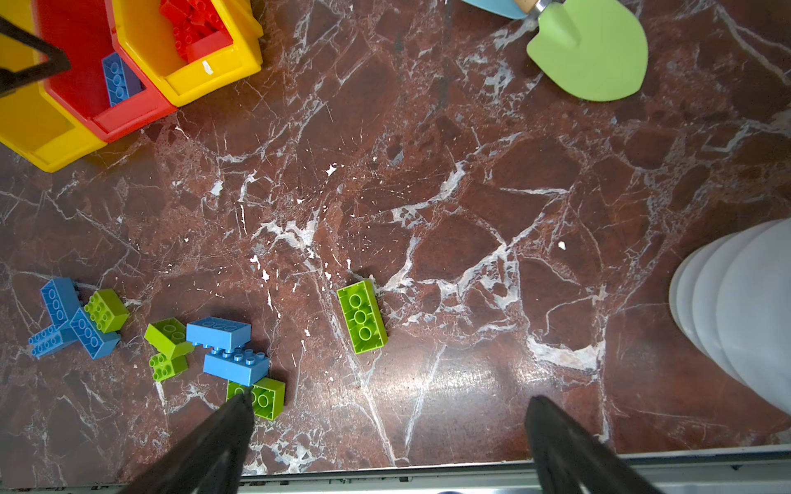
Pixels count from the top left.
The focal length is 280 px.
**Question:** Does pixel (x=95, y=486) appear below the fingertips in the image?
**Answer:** yes

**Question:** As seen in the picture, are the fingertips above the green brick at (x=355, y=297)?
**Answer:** no

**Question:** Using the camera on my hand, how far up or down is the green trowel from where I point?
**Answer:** up: 5.0 inches

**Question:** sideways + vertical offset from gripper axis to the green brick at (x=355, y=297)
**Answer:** left: 1.1 inches / down: 3.4 inches

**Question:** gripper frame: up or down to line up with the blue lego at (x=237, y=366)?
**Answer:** down

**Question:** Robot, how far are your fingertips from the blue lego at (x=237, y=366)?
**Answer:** around 11.0 inches

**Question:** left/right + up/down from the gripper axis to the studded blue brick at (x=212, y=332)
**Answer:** left: 7.6 inches / down: 5.3 inches

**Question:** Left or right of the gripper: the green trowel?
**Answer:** right

